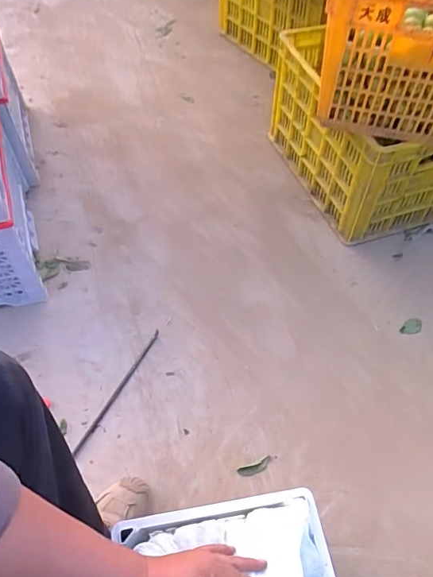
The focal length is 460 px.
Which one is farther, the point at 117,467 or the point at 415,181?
the point at 415,181

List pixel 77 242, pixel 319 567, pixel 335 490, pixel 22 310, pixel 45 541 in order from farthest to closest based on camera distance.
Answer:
pixel 77 242 → pixel 22 310 → pixel 335 490 → pixel 319 567 → pixel 45 541

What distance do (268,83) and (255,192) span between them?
48.4cm

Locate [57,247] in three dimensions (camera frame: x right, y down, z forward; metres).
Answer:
(-0.389, -0.084, 1.192)

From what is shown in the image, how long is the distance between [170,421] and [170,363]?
0.462ft

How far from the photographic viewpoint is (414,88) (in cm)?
95.3

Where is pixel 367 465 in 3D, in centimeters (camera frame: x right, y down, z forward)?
(29.1, 34.0, 81.6)

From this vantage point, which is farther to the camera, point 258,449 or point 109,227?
point 109,227

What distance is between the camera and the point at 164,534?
565mm

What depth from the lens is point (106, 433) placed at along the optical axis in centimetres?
88.3

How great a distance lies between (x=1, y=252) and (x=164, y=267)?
1.162 feet

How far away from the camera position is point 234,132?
1.482 meters

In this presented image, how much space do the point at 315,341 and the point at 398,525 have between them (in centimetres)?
42.8

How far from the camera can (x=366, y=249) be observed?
1.211 m

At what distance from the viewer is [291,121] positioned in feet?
4.395

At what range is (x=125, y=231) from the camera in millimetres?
1237

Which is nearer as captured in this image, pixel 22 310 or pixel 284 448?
pixel 284 448

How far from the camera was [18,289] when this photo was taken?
1.057 m

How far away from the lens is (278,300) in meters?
1.098

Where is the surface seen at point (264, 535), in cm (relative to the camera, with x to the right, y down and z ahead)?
(6.3, 32.2, 54.0)

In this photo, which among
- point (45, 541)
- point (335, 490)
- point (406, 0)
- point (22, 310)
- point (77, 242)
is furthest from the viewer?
point (77, 242)

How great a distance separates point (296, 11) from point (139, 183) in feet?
2.296

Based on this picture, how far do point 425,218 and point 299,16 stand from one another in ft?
2.384
